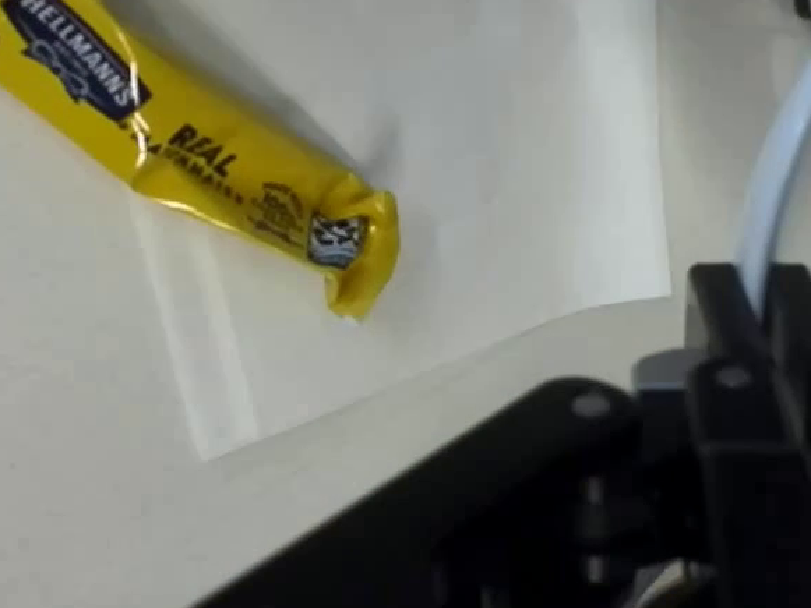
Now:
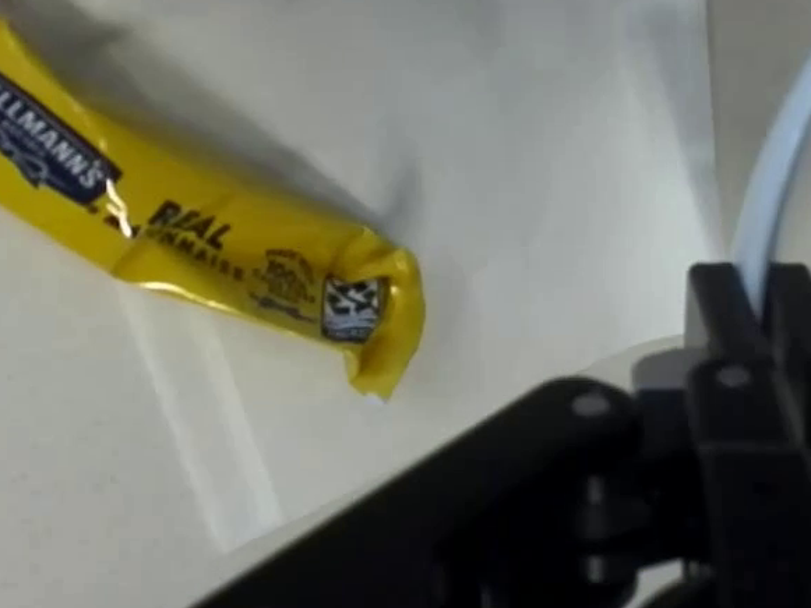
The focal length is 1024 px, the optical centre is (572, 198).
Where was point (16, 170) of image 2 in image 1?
[60, 86]
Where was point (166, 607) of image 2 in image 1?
[148, 505]
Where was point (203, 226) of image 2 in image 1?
[212, 153]
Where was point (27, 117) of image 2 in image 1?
[76, 40]
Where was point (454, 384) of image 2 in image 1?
[417, 326]
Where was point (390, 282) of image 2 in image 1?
[369, 221]
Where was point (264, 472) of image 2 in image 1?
[244, 388]
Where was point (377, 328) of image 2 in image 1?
[356, 259]
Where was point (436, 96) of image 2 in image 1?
[419, 63]
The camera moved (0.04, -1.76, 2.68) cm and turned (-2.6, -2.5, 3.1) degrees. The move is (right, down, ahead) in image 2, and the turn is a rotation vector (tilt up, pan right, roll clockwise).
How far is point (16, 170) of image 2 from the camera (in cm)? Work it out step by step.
Same point in image 1: (60, 86)
Lens distortion: small
Corrected for the turn = (60, 86) rotated by (2.6, 2.5, -3.1) degrees = (106, 68)
Parallax in y = 68 - 170 = -102 px
Pixels from centre = 68 - 198 = -130 px
Depth = (focal length × move down - pixels from centre × move ahead) / parallax = (1024 × (-1.76) - (-130) × 2.68) / (-102) = (-1802.24 - (-348.4)) / (-102) = -1453.84 / (-102) = 14.3 cm
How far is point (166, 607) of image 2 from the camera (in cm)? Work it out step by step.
Same point in image 1: (148, 505)
Lens distortion: small
Corrected for the turn = (148, 505) rotated by (2.6, 2.5, -3.1) degrees = (220, 471)
Parallax in y = 471 - 607 = -136 px
Pixels from centre = 471 - 198 = 273 px
Depth = (focal length × move down - pixels from centre × move ahead) / parallax = (1024 × (-1.76) - 273 × 2.68) / (-136) = (-1802.24 - 731.64) / (-136) = -2533.88 / (-136) = 18.6 cm
